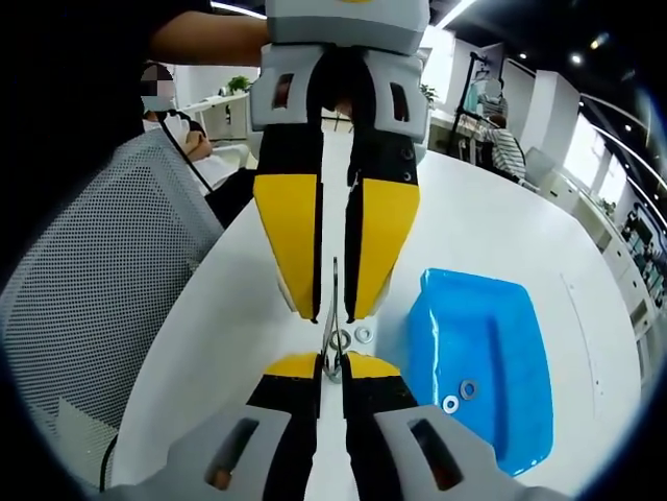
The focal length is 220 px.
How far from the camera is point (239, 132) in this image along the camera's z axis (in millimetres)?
2771

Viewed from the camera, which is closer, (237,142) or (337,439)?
(337,439)

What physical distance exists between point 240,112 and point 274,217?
3555 mm

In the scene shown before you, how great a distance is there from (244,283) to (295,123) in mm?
169

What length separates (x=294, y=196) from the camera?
0.212ft

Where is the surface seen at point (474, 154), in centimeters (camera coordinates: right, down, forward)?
(140.9, -101.3, 173.2)

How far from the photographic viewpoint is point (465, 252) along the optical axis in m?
0.262

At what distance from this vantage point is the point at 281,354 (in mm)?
156

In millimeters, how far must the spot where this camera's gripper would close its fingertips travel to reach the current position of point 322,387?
42

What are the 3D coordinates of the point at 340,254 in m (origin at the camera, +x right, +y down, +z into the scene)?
(0.005, -0.001, 0.239)

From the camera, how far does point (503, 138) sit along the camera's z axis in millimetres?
1383

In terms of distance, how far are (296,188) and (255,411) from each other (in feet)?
0.234

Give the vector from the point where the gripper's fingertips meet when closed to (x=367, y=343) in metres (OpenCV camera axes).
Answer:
(0.022, 0.011, 0.043)

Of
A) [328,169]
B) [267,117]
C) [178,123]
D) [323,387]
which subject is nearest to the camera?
[267,117]

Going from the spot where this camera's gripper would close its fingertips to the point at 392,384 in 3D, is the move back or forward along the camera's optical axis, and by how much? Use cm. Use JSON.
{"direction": "back", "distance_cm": 5.2}

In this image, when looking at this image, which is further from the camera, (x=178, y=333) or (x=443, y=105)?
(x=443, y=105)

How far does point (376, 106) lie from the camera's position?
0.071 metres

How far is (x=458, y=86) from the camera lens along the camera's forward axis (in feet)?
8.325

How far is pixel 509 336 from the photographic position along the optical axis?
15.4cm

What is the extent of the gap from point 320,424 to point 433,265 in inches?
7.94

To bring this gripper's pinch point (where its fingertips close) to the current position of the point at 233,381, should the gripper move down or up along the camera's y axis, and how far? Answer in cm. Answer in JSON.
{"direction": "down", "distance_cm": 3.3}

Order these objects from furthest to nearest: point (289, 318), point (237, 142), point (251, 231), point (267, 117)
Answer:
point (237, 142) → point (251, 231) → point (289, 318) → point (267, 117)

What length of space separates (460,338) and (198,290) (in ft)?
0.837

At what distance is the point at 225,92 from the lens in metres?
2.499

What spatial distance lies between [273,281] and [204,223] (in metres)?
0.118

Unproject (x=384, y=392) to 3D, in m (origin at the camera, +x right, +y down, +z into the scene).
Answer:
(0.018, 0.051, 0.068)

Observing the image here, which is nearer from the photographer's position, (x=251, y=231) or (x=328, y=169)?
(x=251, y=231)
